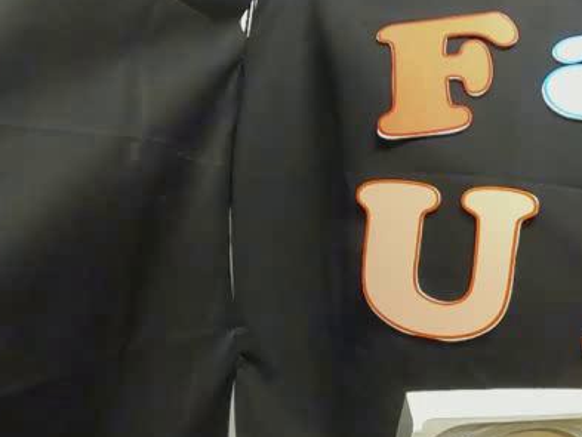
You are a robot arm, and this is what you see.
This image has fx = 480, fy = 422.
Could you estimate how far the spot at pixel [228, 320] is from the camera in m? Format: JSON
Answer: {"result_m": 0.929}
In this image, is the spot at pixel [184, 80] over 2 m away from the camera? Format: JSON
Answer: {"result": false}
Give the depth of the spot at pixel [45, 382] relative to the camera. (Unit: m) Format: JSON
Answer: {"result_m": 0.555}
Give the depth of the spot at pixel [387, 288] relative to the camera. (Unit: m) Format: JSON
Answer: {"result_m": 0.767}
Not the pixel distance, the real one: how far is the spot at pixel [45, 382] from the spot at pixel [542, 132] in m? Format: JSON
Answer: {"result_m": 0.850}
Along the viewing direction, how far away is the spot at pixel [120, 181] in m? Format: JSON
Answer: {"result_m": 0.718}
